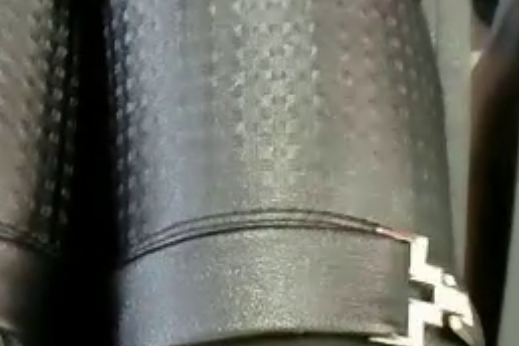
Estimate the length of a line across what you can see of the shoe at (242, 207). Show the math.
Real size ≈ 7.2 cm
Opposite edges: (117, 212), (449, 200)
Apparent size = √((449 − 117)² + (212 − 200)²) = 332 px
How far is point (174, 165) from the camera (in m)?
0.14
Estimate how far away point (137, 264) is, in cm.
14.6
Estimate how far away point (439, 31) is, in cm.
19.7
